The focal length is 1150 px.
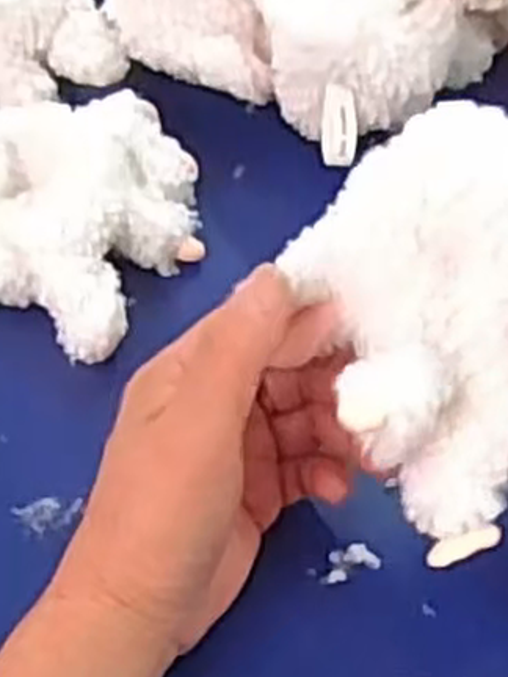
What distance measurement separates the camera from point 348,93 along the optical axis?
1.628 feet

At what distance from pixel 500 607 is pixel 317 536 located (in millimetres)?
69

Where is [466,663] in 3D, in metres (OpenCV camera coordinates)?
(0.072, 0.110, 0.385)

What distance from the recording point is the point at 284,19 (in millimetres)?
493

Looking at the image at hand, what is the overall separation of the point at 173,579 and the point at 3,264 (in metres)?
0.177

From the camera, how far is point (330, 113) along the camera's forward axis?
502 millimetres

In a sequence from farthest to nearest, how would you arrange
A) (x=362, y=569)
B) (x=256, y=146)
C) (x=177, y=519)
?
(x=256, y=146) → (x=362, y=569) → (x=177, y=519)

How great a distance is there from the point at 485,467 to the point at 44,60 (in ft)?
1.039

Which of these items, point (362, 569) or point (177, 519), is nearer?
point (177, 519)

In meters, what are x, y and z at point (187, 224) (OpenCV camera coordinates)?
(-0.028, -0.047, 0.493)

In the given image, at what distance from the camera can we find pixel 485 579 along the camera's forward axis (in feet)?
1.327

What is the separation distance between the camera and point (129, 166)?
500 mm

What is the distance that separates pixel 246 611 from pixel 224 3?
27.9 centimetres

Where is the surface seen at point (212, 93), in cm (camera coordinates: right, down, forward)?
(-1.9, -11.1, 54.0)

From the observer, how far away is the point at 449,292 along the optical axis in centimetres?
34.5

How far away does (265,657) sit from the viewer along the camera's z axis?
388 millimetres

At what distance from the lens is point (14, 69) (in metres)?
0.551

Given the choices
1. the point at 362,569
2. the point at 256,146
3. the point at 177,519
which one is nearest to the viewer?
the point at 177,519

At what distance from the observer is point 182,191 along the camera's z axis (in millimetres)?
512

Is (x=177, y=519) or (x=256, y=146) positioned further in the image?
(x=256, y=146)

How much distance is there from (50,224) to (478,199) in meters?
0.206
